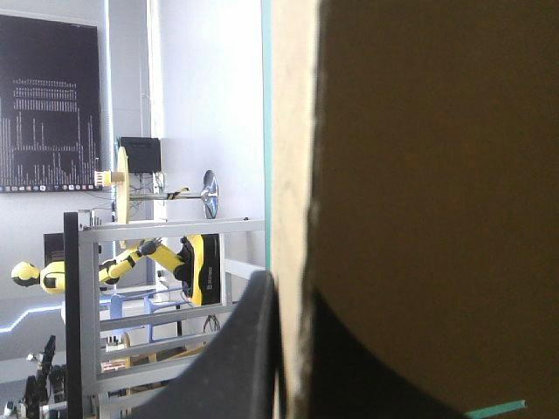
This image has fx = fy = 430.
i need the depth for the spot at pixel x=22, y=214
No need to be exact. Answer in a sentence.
That's 5.4 m.

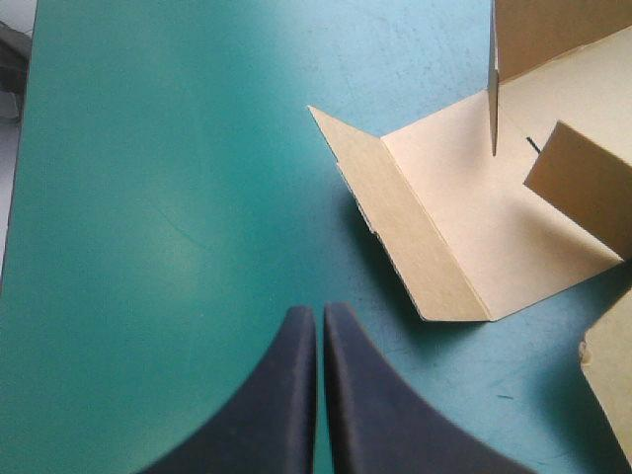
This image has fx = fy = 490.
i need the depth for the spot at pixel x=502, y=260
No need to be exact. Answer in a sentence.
That's 0.4 m.

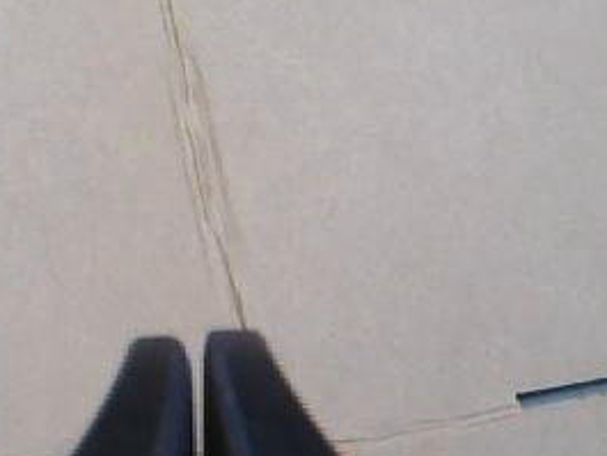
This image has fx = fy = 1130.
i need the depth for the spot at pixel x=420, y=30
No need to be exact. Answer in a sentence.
That's 0.3 m.

